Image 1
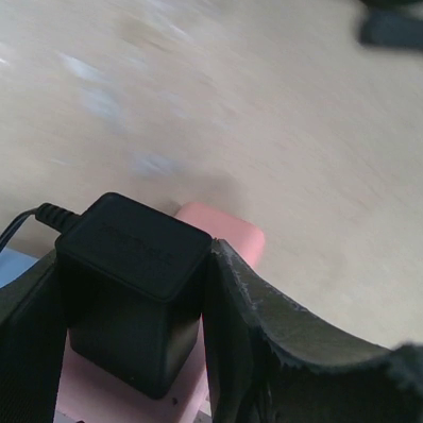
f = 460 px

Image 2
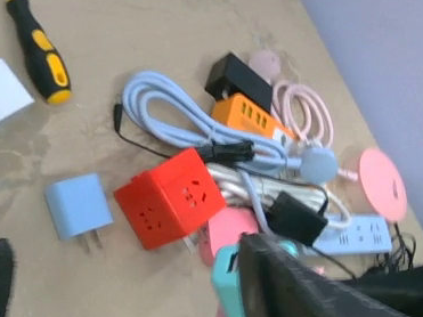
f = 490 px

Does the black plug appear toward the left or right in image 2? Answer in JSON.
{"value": "right"}
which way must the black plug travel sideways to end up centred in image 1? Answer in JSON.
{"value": "right"}
